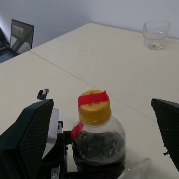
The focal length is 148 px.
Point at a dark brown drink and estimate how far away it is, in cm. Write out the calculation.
Location: (99, 147)
Endpoints: (95, 89), (100, 165)
Apparent size = sqrt((100 - 95)^2 + (165 - 89)^2) = 76 px
True size: about 7.7 cm
Depth = focal length * true size / apparent size = 148 * 7.7 / 76 = 15.0 cm
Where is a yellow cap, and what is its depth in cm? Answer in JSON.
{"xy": [94, 106], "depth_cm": 12.2}
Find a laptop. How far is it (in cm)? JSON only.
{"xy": [21, 35], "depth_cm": 99.3}
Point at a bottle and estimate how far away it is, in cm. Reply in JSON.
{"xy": [97, 138], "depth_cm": 13.9}
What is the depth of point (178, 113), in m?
0.074
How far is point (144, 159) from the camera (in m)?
0.246
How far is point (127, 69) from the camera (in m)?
0.453
